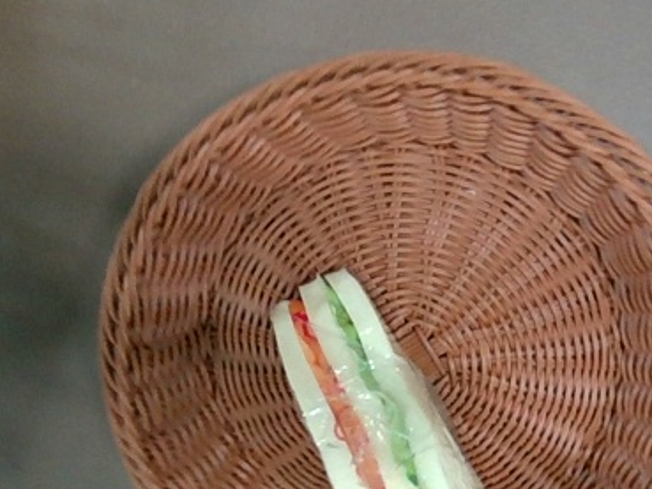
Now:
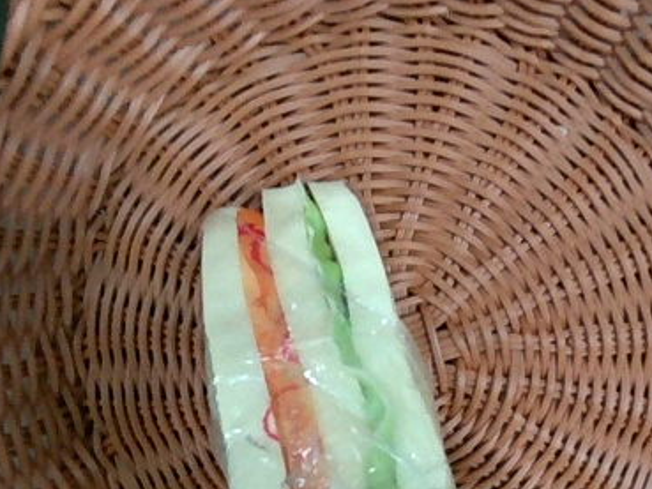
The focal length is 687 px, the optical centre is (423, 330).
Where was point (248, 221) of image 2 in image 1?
[296, 311]
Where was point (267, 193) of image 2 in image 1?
[302, 290]
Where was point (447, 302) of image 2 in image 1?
[429, 321]
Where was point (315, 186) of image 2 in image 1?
[328, 278]
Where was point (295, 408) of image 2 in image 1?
[349, 420]
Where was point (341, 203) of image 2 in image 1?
[347, 286]
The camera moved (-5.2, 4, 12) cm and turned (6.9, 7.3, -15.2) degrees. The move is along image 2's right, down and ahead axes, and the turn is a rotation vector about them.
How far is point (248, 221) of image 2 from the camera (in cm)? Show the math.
Match in image 1: (296, 311)
Lens distortion: small
With the camera's turn undone = (296, 311) rotated by (-6.9, -7.3, 15.2) degrees = (202, 348)
Disparity in y = 348 - 221 = 127 px
Pixels from centre = 348 - 330 = 18 px
Depth = (focal length · move down - pixels from centre · move ahead) / disparity = (687 · 4 - 18 · 12) / 127 = (2748 - 216) / 127 = 2532 / 127 = 19.9 cm
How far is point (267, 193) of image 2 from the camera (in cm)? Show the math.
Match in image 1: (302, 290)
Lens distortion: small
With the camera's turn undone = (302, 290) rotated by (-6.9, -7.3, 15.2) degrees = (215, 329)
Disparity in y = 329 - 193 = 136 px
Pixels from centre = 329 - 330 = -1 px
Depth = (focal length · move down - pixels from centre · move ahead) / disparity = (687 · 4 - (-1) · 12) / 136 = (2748 - (-12)) / 136 = 2760 / 136 = 20.3 cm
